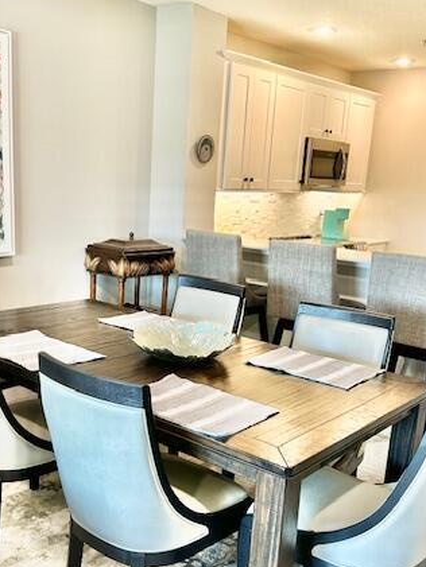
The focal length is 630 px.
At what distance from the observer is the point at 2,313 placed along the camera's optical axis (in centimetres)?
294

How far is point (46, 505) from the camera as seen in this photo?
268 centimetres

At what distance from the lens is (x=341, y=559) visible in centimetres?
172

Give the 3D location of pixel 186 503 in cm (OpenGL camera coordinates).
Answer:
(-8, -67, -186)

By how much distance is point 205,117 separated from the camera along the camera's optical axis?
15.6 feet

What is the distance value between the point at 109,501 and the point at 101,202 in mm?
3047

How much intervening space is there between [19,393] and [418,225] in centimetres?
451

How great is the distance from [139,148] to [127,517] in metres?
3.43

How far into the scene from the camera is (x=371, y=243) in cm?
648

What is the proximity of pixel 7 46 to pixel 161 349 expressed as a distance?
231 centimetres

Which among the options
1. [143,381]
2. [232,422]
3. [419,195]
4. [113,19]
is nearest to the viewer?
[232,422]

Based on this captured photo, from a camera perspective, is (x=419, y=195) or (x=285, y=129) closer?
(x=285, y=129)

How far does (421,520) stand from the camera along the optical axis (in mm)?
1651

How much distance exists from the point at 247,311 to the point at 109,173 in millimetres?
1383

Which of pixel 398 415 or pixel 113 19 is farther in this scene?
pixel 113 19

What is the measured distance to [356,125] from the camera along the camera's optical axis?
21.4 ft

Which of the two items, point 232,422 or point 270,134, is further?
point 270,134

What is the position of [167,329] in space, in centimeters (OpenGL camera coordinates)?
(-18, -18, -250)

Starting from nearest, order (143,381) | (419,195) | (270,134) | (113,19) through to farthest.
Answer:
(143,381), (113,19), (270,134), (419,195)

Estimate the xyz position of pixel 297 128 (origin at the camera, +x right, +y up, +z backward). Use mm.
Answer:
(741, 1361, -5701)

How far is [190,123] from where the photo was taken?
462cm

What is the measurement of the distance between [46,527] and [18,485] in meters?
0.42

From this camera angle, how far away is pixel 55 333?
266 centimetres
